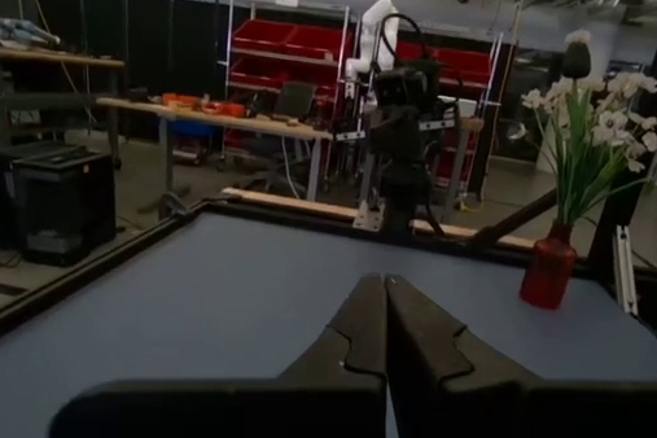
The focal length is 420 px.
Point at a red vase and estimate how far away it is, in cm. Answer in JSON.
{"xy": [546, 268], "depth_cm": 60.0}
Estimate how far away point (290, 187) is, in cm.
358.7
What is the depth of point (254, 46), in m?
3.99
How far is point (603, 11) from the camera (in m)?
4.47
